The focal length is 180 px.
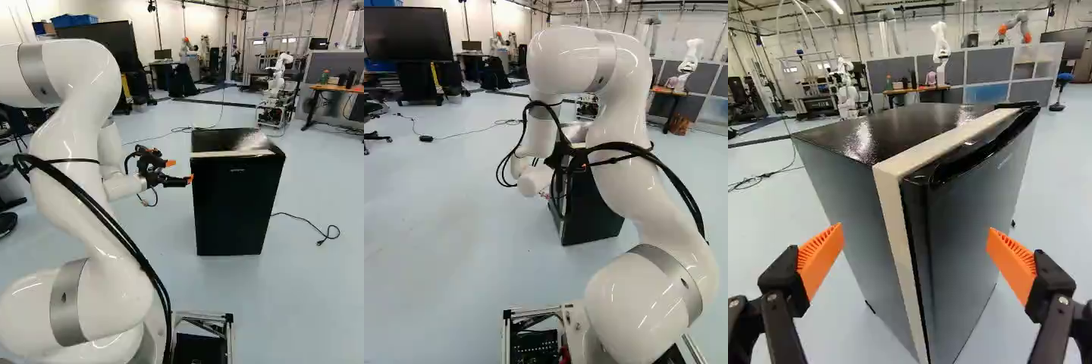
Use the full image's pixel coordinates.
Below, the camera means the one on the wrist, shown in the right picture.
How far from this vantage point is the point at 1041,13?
6281 millimetres

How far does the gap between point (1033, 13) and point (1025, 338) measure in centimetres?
951.1

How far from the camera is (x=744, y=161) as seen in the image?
3005mm

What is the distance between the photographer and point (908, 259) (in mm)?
294

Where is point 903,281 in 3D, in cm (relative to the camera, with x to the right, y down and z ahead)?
(-1.1, 20.0, 35.3)

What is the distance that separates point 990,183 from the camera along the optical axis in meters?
0.33

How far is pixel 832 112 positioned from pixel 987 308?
632.0 centimetres

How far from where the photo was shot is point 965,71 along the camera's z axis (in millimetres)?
3291

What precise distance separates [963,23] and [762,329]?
8.97 metres

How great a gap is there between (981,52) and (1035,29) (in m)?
5.85

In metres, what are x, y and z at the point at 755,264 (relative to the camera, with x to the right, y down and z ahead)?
(-0.959, 0.513, 1.130)

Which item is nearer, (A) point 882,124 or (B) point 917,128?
(B) point 917,128

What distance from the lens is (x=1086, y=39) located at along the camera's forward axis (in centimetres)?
607.5

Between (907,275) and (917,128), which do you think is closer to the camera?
(907,275)

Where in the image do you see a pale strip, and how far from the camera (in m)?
[897,227], 0.271 m

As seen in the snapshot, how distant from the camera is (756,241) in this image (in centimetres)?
131.2

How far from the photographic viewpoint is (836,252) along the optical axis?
0.17 m

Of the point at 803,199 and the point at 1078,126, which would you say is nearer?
the point at 803,199
